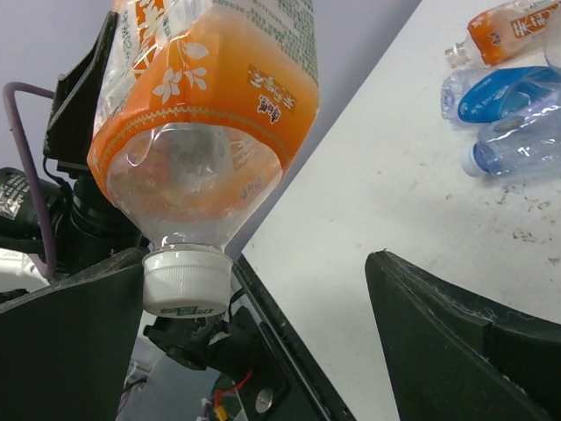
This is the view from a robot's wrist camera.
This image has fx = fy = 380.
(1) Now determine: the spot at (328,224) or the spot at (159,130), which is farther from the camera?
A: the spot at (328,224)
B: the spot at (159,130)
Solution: A: the spot at (328,224)
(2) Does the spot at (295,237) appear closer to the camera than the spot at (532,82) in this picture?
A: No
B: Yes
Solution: A: No
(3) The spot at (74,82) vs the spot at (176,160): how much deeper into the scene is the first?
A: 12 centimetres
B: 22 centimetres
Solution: A: 12 centimetres
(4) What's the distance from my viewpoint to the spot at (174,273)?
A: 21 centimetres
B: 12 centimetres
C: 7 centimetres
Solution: B: 12 centimetres
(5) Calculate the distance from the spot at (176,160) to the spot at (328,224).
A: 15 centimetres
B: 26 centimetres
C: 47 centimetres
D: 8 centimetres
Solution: C: 47 centimetres
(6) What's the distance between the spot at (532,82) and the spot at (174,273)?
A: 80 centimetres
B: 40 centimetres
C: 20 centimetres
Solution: B: 40 centimetres
